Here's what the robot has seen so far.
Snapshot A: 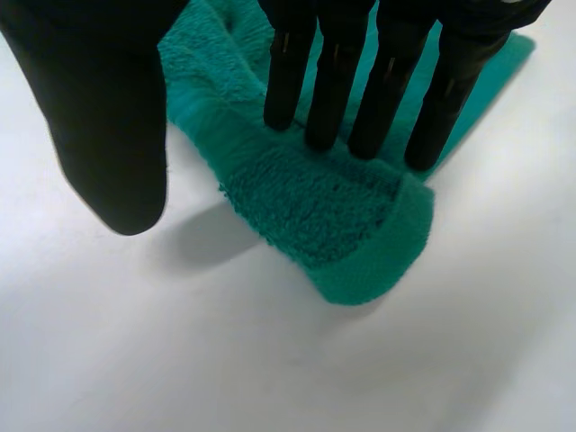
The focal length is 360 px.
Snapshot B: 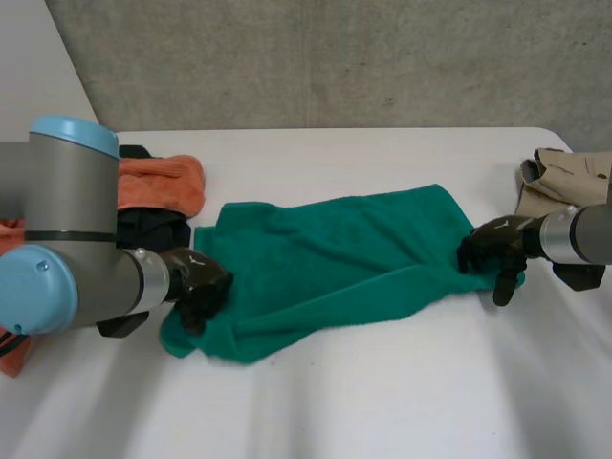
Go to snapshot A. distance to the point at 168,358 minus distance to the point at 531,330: -1.3 inches.
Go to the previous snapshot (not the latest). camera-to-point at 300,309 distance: 5.7 inches.
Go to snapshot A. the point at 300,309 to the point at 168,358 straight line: 2.1 inches.
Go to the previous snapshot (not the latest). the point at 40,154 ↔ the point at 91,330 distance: 3.2 inches.
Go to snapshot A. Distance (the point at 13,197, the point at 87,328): 2.5 inches.
